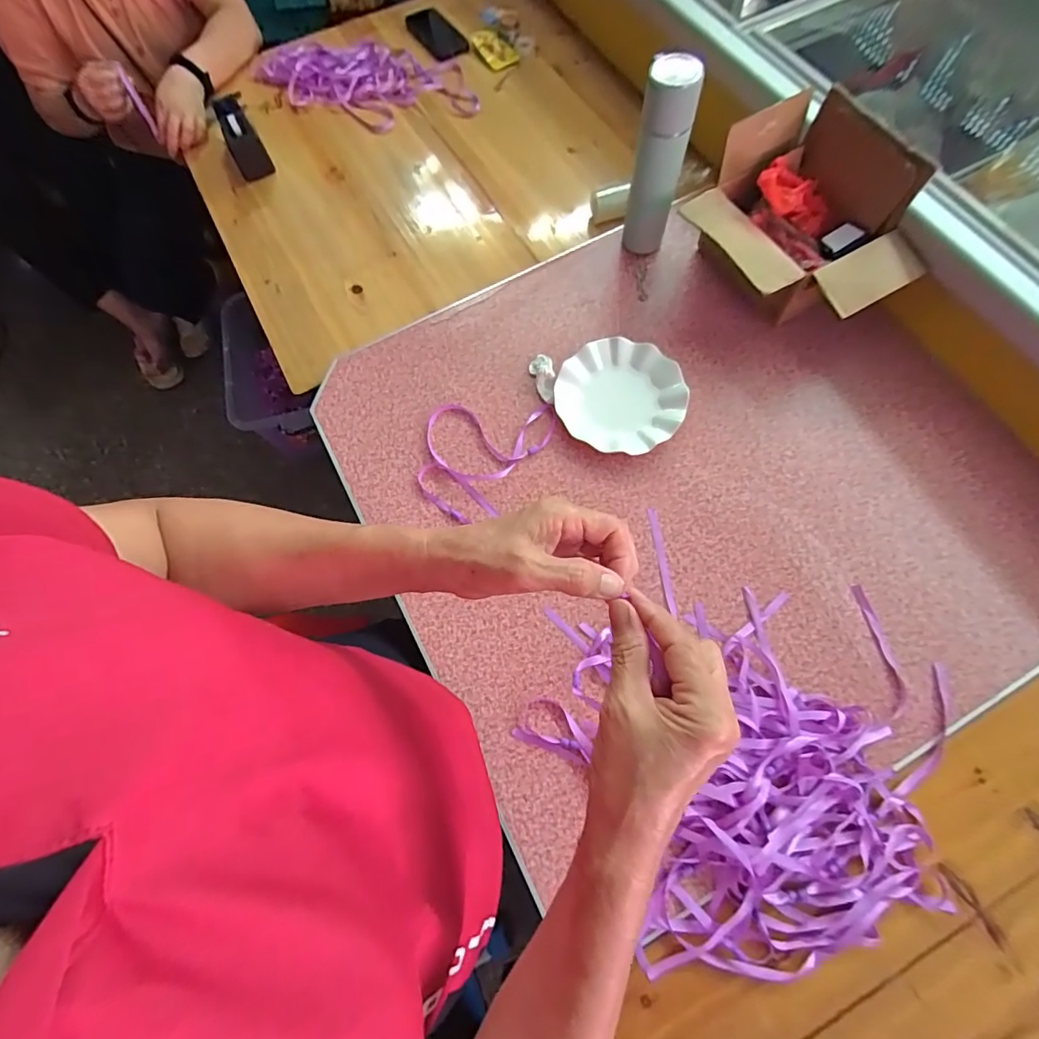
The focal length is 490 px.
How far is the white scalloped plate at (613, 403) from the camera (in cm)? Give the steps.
Opposite edges: (553, 395), (689, 395)
Physical size ≈ 19.7 cm
Size in pixels = 689 − 553 = 136 px
Distance from the camera = focal length × physical size ÷ size in pixels = 490 × 19.7 ÷ 136 = 71.0 cm
